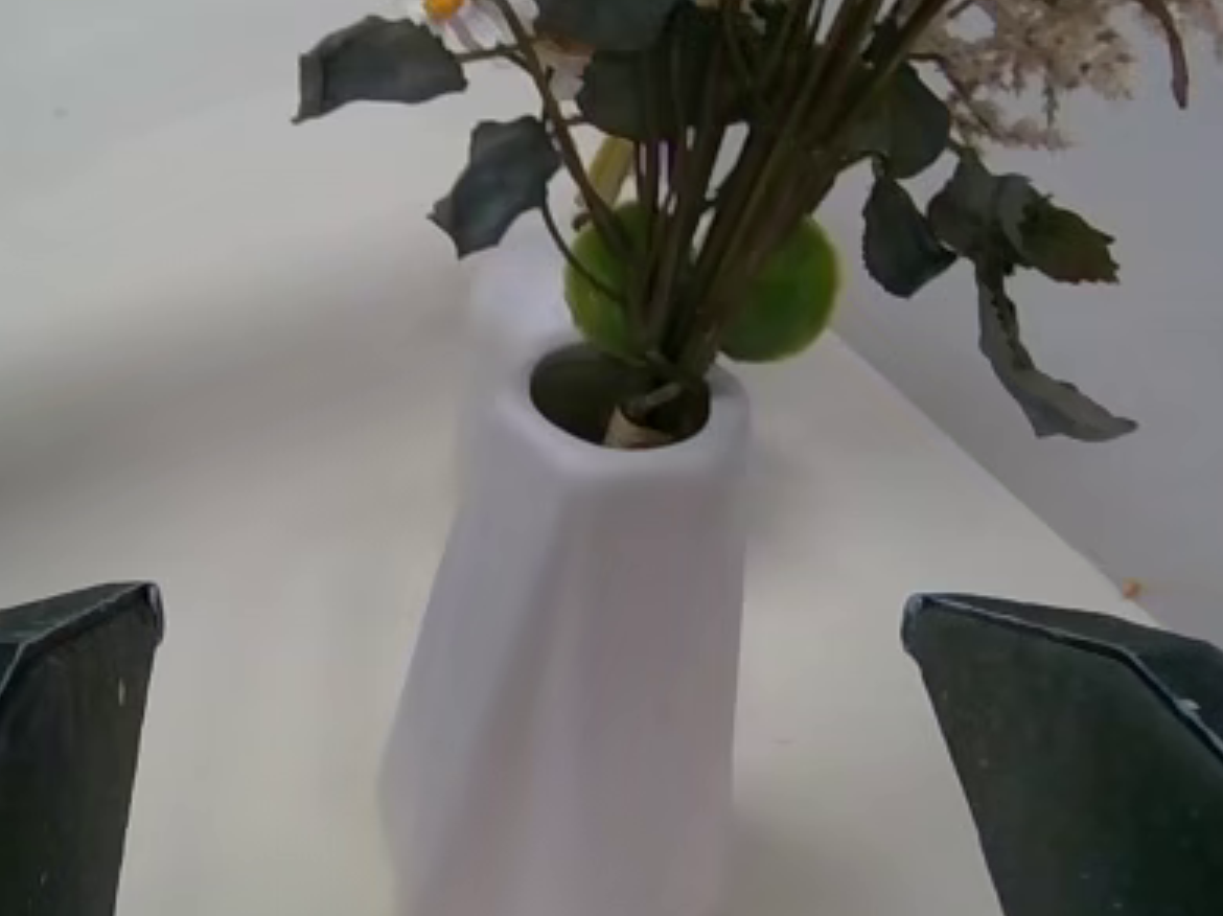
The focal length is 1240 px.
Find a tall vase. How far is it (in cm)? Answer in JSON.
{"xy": [559, 738], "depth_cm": 22.5}
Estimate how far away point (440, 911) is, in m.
0.27
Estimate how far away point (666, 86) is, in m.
0.17
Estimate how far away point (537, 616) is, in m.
0.21
